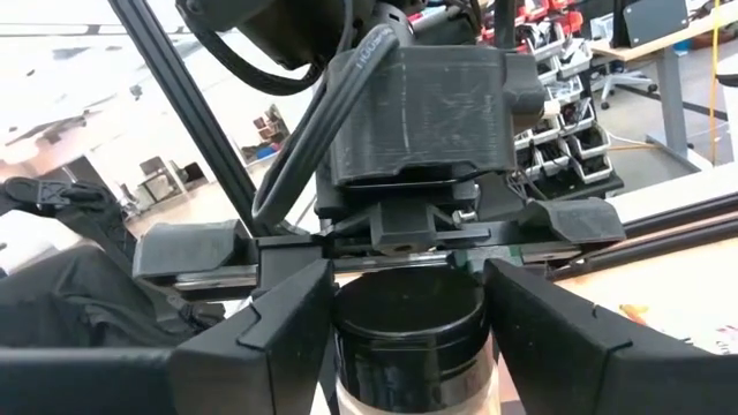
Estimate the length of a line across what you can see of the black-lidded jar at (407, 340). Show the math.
Physical span ~ 3.7 cm
Endpoints: (337, 346), (488, 335)
Apparent span = sqrt((488 - 337)**2 + (346 - 335)**2) = 151 px
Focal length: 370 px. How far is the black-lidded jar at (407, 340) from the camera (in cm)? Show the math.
Depth = focal length * physical span / apparent span = 370 * 3.7 / 151 = 9.1 cm
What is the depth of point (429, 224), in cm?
12.7
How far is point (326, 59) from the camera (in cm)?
14.7
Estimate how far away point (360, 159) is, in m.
0.093
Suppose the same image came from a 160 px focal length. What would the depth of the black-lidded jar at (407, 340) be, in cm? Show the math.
Depth = focal length * physical span / apparent span = 160 * 3.7 / 151 = 3.9 cm
